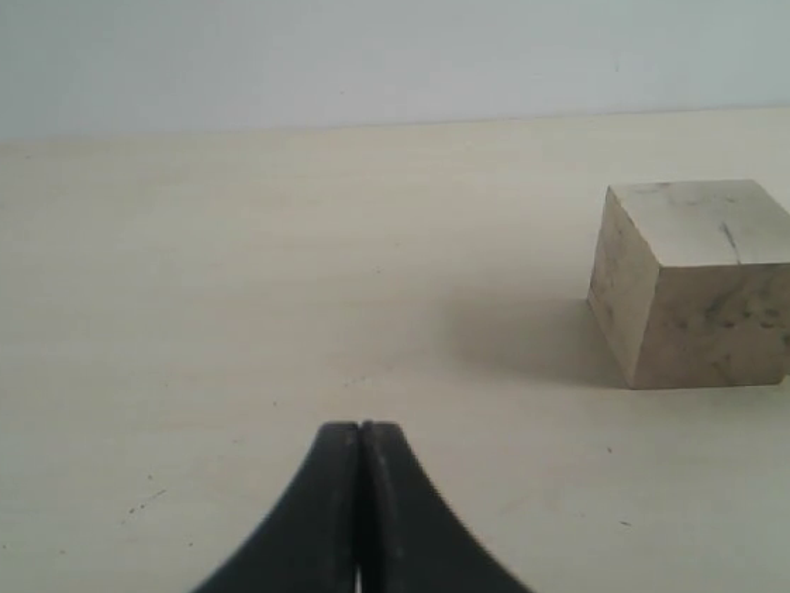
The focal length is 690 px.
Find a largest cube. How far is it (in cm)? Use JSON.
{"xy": [701, 295], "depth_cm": 32.3}
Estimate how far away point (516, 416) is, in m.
0.348
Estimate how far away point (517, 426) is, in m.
0.342
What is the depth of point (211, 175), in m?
0.601
